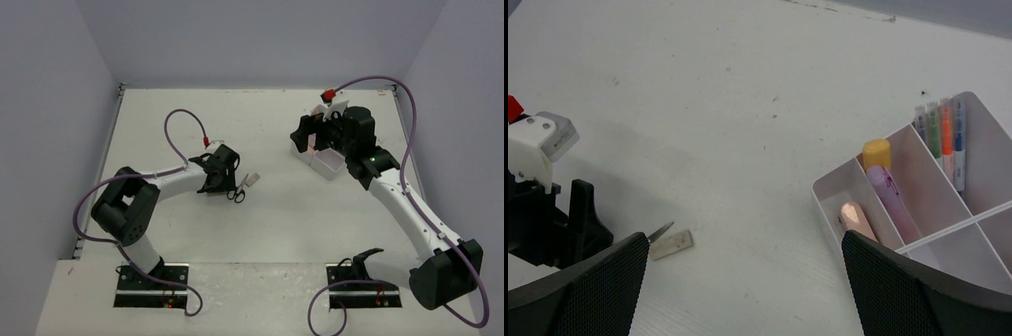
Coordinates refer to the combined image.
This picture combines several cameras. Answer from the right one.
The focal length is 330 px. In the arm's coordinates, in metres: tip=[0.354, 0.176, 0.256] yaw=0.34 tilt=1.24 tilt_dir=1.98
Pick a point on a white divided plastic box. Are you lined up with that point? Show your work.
White divided plastic box: pixel (957, 226)
Going straight down, the gripper lands at: (791, 281)
Gap right in the picture ≈ 0.140 m
Gap up in the picture ≈ 0.029 m
Picture right, in the arm's axes = (cos(yaw), sin(yaw)) = (cos(0.34), sin(0.34)) = (0.943, 0.333)
Picture up, in the arm's axes = (-sin(yaw), cos(yaw)) = (-0.333, 0.943)
Move = gap right × picture right + gap up × picture up = 0.140 × (0.943, 0.333) + 0.029 × (-0.333, 0.943) = (0.122, 0.074) m
Target = tip + move = (0.354, 0.176) + (0.122, 0.074) = (0.476, 0.250) m
Length of the move = √(0.122² + 0.074²) = 0.143 m
Lined up (within 0.02 m)? 0.143 ≥ 0.02, so no
